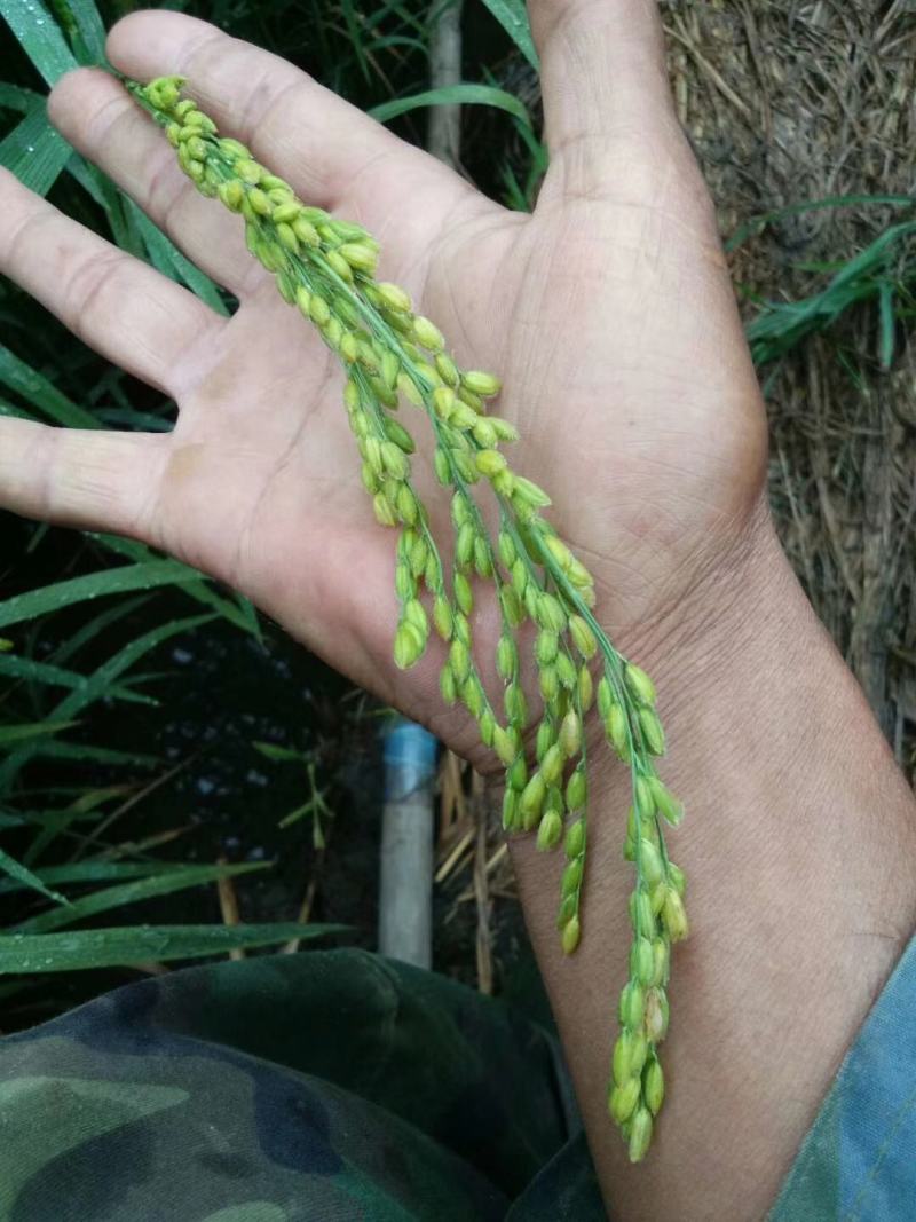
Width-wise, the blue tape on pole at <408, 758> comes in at 2.5 cm.
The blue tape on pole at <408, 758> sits 81.2 cm from the camera.
